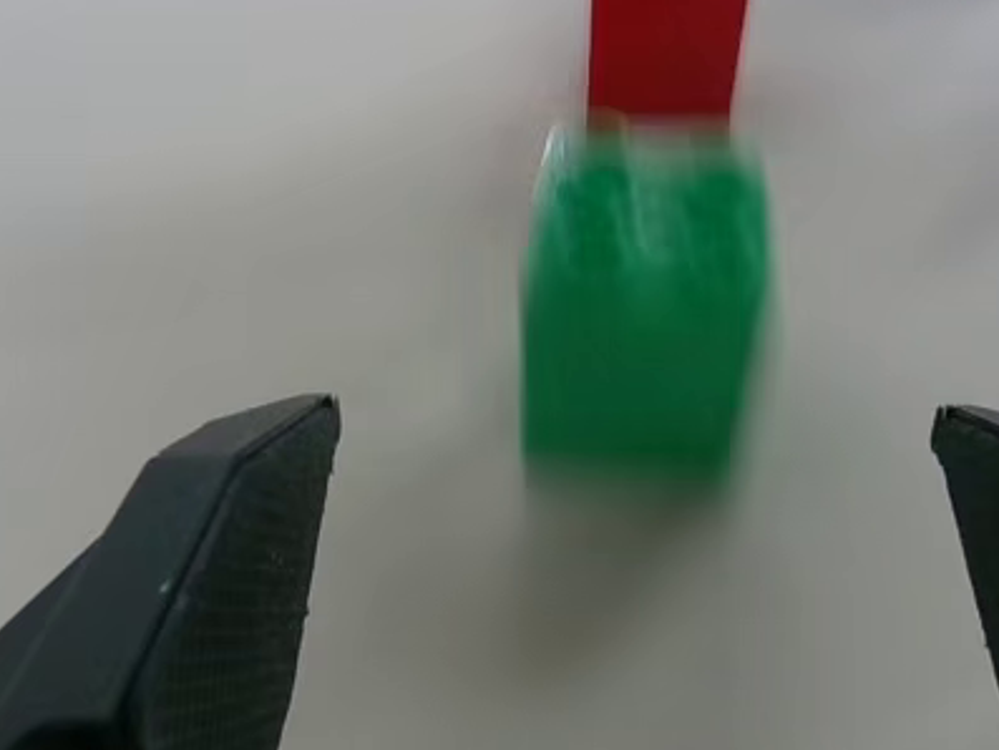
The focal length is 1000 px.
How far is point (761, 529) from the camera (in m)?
0.15
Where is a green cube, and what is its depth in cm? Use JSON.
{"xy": [647, 330], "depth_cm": 14.2}
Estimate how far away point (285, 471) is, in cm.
8.4
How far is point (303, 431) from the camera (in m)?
0.09
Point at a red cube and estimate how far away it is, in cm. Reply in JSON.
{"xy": [668, 8], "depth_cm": 20.8}
